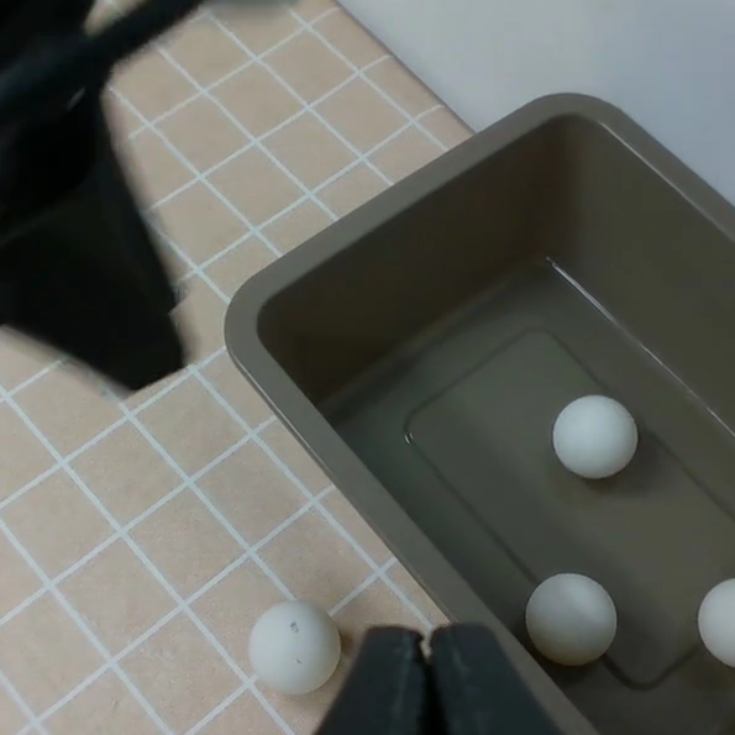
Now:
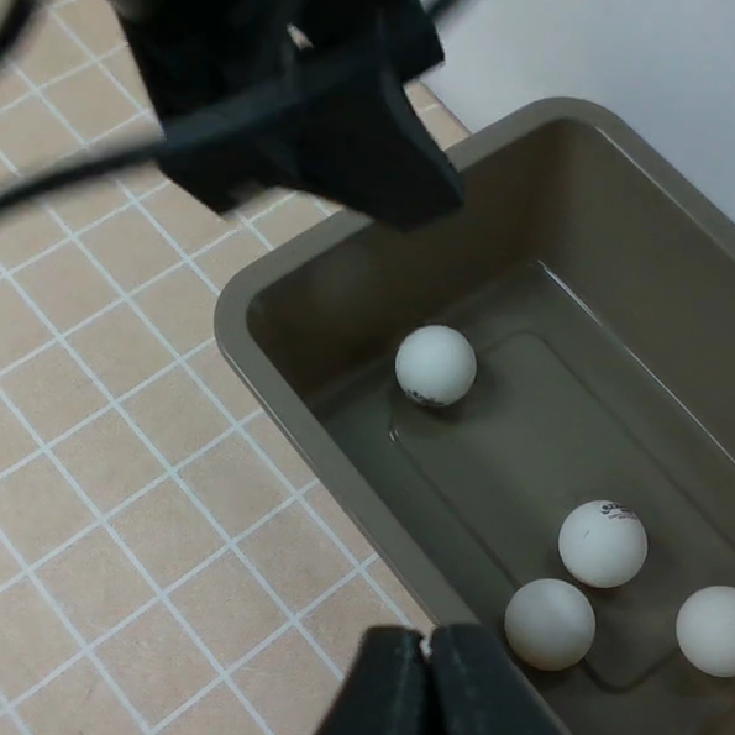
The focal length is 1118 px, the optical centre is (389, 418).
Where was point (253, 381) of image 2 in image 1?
[266, 389]
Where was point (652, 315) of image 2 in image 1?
[664, 308]
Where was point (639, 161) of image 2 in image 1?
[645, 154]
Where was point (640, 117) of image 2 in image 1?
[644, 110]
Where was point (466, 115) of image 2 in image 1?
[470, 114]
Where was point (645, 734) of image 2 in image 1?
[671, 729]
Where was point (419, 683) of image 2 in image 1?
on the gripper
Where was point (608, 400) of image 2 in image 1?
[622, 395]
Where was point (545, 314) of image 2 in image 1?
[556, 310]
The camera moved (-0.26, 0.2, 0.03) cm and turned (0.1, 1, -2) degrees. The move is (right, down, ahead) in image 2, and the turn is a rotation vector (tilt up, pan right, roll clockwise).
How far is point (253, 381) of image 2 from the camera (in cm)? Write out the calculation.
Same point in image 1: (266, 389)
Lens distortion: small
With the camera's turn undone = (266, 389) rotated by (-0.1, -1, 2) degrees = (247, 386)
Disparity in x = 247 - 253 = -6 px, too small to triangulate
Estimated depth ≈ 46.7 cm
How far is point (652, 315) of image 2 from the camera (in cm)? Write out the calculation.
Same point in image 1: (664, 308)
Lens distortion: small
With the camera's turn undone = (664, 308) rotated by (-0.1, -1, 2) degrees = (647, 320)
Disparity in x = 647 - 652 = -5 px, too small to triangulate
Estimated depth ≈ 56.7 cm
